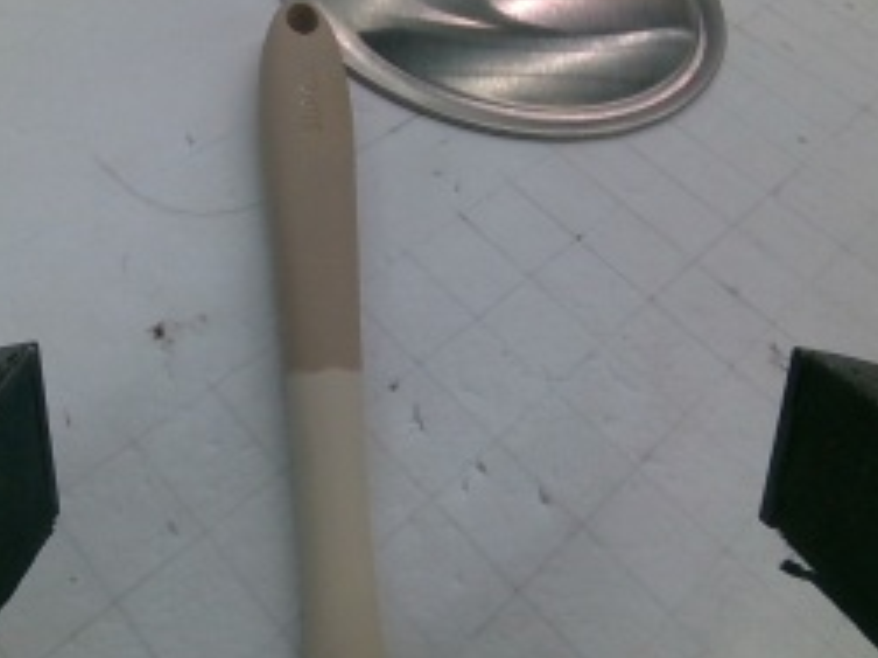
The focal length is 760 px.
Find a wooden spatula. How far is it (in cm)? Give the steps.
Location: (323, 351)
Endpoints: (286, 383), (363, 378)
Apparent span = √((363 - 286)² + (383 - 378)²) = 77 px
Actual span ≈ 1.6 cm
Depth = focal length · actual span / apparent span = 760 · 1.6 / 77 = 15.8 cm
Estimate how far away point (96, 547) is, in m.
0.138
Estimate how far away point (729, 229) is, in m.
0.198
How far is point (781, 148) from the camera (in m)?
0.218
